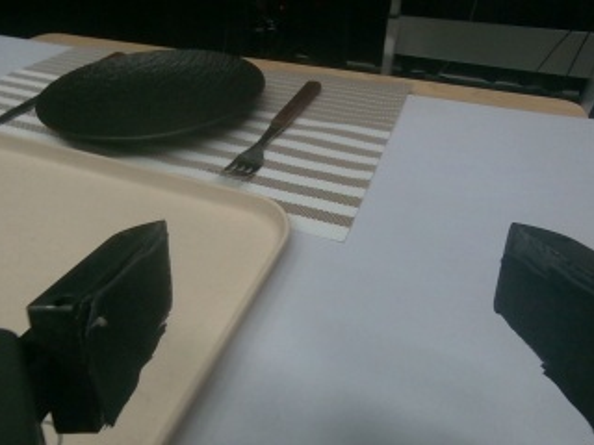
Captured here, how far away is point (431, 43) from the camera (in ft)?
5.283

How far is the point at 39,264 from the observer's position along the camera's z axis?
233 millimetres

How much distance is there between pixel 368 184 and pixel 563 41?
1531 mm

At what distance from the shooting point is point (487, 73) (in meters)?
1.952

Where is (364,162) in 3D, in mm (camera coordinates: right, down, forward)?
(54, -48, 321)

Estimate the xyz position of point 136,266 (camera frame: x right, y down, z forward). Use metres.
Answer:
(-0.030, 0.008, 0.075)

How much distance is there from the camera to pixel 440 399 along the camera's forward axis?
175 millimetres

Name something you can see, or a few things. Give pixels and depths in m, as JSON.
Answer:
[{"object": "fork", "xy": [271, 132], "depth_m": 0.350}, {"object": "tray", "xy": [39, 223], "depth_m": 0.261}]

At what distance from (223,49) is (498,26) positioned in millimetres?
1025

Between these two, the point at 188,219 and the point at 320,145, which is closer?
the point at 188,219

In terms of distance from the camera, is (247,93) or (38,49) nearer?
(247,93)

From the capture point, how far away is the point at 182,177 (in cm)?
27.9

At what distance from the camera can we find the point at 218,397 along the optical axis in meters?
0.177

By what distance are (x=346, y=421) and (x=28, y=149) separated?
31.6 centimetres

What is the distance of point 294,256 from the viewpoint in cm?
24.2

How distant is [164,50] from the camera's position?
17.99 inches

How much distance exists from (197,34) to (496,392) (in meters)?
1.671
